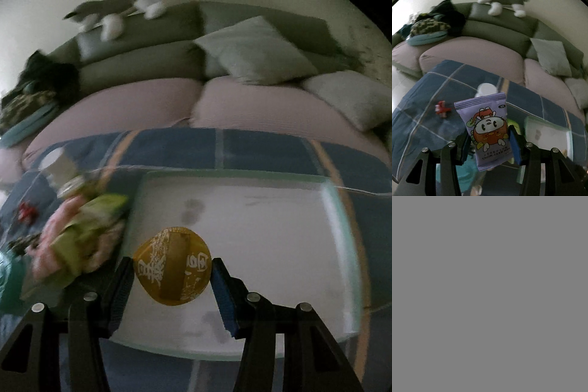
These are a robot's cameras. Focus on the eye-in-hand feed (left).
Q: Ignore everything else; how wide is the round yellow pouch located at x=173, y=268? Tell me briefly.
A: Just about 4.7 centimetres.
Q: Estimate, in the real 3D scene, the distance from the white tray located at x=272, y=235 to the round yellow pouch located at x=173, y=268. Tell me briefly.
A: Looks like 15.8 centimetres.
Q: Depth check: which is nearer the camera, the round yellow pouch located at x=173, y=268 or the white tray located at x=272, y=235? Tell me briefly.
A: Closer: the round yellow pouch
